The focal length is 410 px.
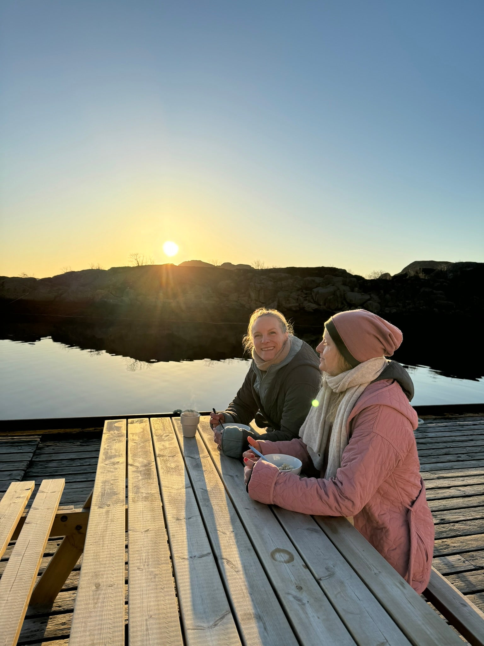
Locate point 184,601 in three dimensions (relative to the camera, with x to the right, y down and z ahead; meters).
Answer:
(-0.16, 0.76, 1.13)

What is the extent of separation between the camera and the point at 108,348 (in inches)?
789

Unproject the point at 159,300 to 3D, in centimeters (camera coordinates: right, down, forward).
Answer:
(-683, -189, 3422)

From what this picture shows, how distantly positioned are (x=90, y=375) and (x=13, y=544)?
12.0 meters

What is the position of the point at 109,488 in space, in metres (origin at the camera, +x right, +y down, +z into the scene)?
(-0.59, 0.73, 1.83)

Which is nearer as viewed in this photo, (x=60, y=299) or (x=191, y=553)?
(x=191, y=553)

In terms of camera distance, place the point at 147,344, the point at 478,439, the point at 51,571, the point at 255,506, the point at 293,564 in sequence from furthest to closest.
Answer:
the point at 147,344 > the point at 478,439 > the point at 51,571 > the point at 255,506 > the point at 293,564

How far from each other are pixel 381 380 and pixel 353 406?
0.15 metres

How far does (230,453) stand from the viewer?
2.18 metres

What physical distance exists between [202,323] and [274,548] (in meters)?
31.3

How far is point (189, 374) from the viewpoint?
48.4ft

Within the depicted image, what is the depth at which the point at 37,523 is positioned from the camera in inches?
70.2

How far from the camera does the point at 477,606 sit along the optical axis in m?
2.36

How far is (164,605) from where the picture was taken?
1.12 metres

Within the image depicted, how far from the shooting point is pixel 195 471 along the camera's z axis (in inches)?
79.3

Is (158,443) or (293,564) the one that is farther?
(158,443)

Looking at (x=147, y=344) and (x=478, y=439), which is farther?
(x=147, y=344)

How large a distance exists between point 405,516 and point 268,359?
151 cm

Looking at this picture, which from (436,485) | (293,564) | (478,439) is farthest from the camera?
(478,439)

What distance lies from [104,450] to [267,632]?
1.52 meters

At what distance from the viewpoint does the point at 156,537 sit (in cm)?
144

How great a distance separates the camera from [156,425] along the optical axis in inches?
111

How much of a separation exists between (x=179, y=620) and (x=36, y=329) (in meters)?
28.7
